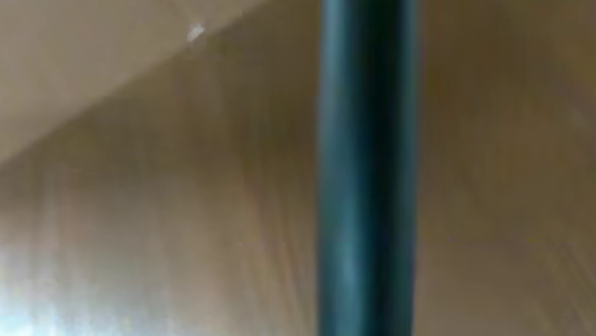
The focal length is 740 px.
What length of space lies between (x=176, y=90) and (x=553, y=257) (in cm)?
46.0

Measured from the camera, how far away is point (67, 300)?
26.64 inches

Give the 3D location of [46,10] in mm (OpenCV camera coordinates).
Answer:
(-247, -156, 781)

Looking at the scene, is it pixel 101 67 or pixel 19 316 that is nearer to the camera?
pixel 19 316

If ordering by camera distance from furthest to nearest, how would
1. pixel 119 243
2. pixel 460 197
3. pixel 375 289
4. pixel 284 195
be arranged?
pixel 119 243, pixel 284 195, pixel 460 197, pixel 375 289

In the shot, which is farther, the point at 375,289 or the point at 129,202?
the point at 129,202

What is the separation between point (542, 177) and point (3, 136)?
598mm

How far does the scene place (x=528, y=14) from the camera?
626mm

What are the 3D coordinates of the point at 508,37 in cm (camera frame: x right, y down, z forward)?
(17.9, -11.0, 62.0)

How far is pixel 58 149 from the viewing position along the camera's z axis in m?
0.837

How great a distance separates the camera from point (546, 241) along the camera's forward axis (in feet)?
1.591

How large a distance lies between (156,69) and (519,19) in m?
0.407

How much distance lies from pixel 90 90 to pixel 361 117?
81.9 cm

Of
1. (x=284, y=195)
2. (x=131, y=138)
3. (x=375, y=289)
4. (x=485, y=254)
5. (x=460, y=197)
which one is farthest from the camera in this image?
(x=131, y=138)

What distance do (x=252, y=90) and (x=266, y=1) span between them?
13.8 cm

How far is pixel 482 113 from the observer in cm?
58.2

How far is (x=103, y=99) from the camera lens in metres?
0.855

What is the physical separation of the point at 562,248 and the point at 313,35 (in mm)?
366

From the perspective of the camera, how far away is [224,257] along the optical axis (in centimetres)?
61.8

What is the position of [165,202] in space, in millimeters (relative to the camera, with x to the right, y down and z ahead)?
(-118, 32, 697)

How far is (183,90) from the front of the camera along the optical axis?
79.4 centimetres

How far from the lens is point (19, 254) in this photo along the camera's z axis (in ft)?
2.468

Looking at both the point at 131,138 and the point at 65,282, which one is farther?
the point at 131,138
